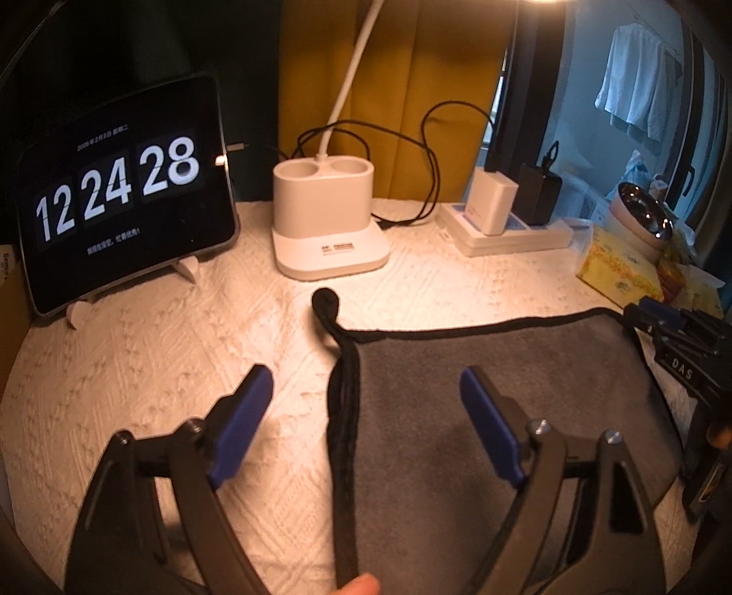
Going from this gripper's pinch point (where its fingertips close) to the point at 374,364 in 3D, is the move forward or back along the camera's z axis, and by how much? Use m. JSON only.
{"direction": "forward", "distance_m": 0.031}

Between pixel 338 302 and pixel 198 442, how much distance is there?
0.431 feet

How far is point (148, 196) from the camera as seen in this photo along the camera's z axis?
0.597 ft

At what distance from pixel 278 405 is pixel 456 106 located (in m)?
0.31

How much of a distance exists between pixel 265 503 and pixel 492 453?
11.0 cm

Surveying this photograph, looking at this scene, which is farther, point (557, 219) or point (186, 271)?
point (557, 219)

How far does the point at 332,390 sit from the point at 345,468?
0.169ft

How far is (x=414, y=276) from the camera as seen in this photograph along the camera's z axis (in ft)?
0.79

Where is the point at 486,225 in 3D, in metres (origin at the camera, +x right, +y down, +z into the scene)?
(0.121, -0.069, 0.253)

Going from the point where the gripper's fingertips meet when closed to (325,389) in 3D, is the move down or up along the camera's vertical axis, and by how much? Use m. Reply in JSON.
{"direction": "down", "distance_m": 0.021}

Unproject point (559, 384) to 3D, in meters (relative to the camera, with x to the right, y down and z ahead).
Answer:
(0.139, 0.063, 0.157)

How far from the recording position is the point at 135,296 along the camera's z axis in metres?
0.19

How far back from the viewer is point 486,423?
0.283 feet

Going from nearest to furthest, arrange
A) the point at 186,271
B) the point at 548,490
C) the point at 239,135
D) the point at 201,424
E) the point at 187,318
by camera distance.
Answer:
1. the point at 548,490
2. the point at 201,424
3. the point at 187,318
4. the point at 186,271
5. the point at 239,135

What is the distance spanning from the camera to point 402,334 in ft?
0.60

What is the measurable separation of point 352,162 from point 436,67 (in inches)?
5.30

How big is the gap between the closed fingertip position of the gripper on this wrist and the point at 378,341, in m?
0.04

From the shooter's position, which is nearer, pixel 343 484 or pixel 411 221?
pixel 343 484

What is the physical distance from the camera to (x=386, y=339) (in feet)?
0.58

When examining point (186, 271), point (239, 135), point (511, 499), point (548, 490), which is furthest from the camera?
point (239, 135)

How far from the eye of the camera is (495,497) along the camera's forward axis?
10.6 cm

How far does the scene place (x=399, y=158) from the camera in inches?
11.12

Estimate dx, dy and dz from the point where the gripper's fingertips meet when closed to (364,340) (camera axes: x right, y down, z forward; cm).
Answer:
(0.0, -0.7, 4.2)

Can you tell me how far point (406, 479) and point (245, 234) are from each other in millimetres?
254

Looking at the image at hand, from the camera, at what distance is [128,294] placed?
0.623 feet

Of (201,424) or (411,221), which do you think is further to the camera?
(411,221)

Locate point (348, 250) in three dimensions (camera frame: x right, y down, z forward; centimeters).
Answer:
(-1.4, -3.9, 24.1)
